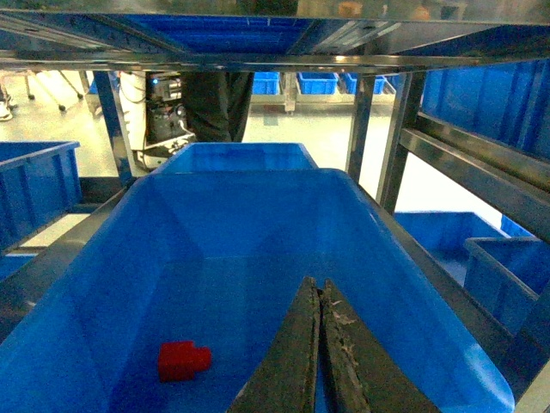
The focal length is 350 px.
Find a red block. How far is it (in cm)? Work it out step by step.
Pixel: (181, 360)
Opposite edges: (158, 363), (210, 358)
Size in the image = √((210 − 158)² + (363 − 358)²) = 52 px
True size ≈ 5.6 cm
Distance from the camera = focal length × true size / size in the image = 350 × 5.6 / 52 = 37.7 cm
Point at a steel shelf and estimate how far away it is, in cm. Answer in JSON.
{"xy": [390, 148], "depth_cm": 96.1}
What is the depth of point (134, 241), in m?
0.450
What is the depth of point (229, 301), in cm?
52.6
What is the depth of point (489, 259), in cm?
69.4
